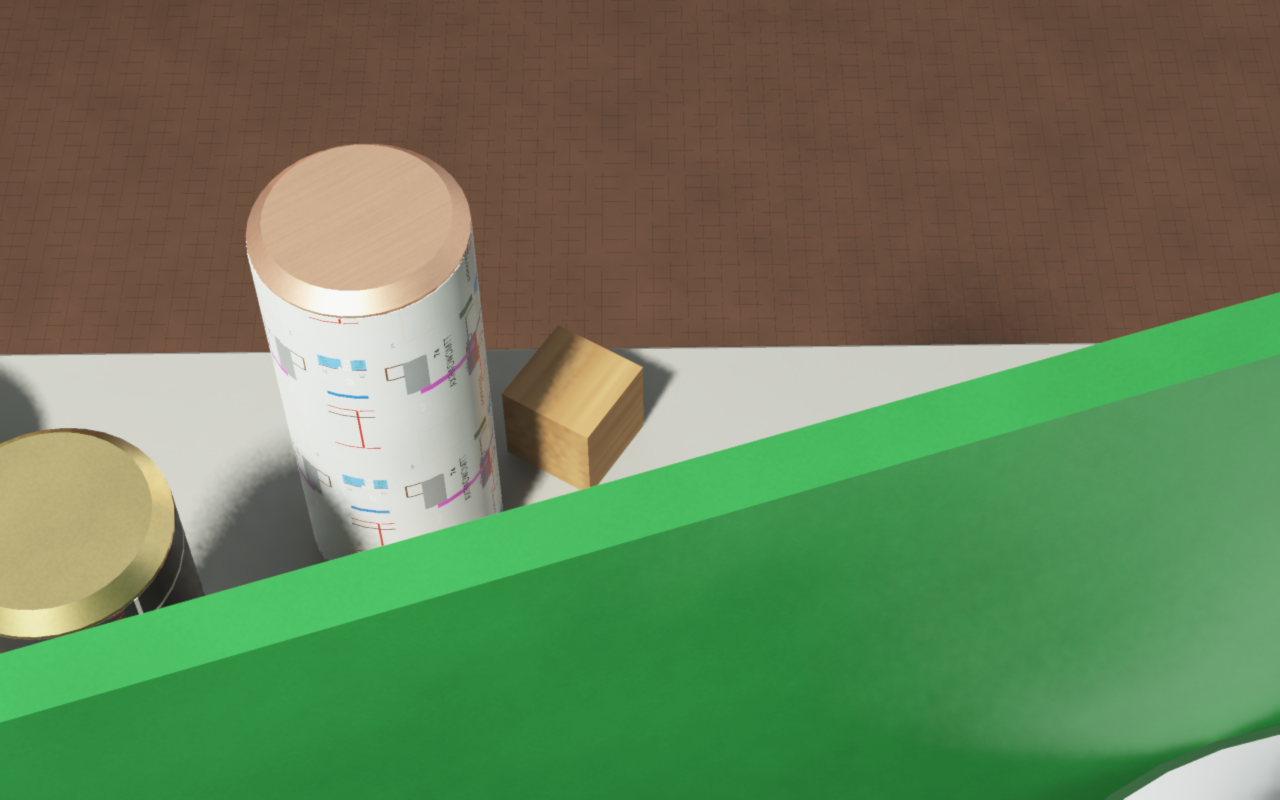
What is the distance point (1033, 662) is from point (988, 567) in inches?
1.89

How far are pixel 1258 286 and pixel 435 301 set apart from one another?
1.34 meters

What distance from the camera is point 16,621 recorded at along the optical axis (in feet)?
1.53

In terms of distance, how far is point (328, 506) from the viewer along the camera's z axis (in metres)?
0.59

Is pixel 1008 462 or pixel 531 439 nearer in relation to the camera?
pixel 1008 462

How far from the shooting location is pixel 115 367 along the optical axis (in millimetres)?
669

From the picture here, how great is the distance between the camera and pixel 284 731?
38.4 centimetres

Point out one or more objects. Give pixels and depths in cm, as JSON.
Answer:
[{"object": "can", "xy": [377, 344], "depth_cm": 52.4}]

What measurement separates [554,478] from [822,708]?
212 millimetres

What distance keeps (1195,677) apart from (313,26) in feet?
5.05

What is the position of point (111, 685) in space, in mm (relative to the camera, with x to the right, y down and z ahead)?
(-84, 45, 357)

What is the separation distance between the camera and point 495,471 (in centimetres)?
60.8

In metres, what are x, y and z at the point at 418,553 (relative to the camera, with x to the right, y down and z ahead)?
(-0.037, 0.025, 0.371)

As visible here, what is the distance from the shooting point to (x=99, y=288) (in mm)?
1764

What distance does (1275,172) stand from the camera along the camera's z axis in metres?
1.82

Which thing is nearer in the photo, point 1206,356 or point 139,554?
point 1206,356

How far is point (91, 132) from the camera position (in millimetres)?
1860

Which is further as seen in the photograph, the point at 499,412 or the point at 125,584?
the point at 499,412
